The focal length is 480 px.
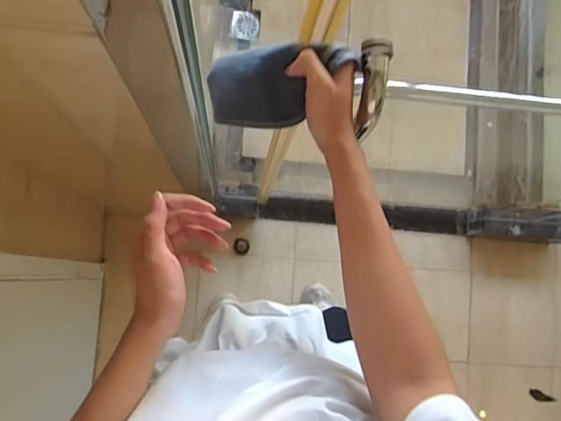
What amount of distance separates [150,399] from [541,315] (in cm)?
130.3

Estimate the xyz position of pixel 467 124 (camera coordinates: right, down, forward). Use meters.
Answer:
(0.602, -0.275, 1.575)

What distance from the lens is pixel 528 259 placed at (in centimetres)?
142.6

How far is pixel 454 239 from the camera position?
150.2cm

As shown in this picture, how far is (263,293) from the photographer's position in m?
1.452

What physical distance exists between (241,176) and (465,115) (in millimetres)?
731

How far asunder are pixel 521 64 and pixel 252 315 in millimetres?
1327

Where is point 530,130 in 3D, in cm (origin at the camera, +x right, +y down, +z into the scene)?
(74.3, -23.5, 145.5)

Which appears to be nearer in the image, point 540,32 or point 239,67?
point 239,67

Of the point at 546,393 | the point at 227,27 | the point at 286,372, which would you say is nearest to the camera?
the point at 286,372

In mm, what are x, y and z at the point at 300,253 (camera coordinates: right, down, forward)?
(62, 134, 1483)

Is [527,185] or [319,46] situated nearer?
[319,46]

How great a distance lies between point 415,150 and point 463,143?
0.144 meters

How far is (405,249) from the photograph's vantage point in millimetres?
1495

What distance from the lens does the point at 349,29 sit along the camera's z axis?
5.595 feet

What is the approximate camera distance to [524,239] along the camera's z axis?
1417 mm

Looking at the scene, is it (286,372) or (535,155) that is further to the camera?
(535,155)

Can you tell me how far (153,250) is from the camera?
0.401 m

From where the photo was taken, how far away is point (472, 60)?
160.9 centimetres

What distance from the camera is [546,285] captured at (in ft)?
4.606

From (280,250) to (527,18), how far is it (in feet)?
3.419

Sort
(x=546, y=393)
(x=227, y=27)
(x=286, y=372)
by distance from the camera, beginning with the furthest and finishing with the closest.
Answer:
(x=227, y=27) > (x=546, y=393) > (x=286, y=372)

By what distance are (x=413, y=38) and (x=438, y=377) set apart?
1.405 m
